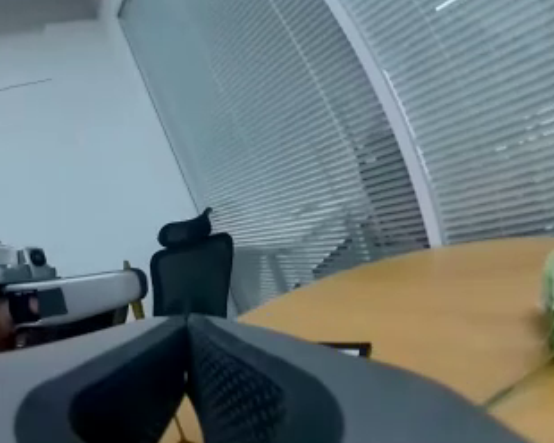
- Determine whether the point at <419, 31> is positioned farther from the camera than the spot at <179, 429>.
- Yes.
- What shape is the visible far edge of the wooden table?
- Curved
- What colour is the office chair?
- Black
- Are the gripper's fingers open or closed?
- Closed
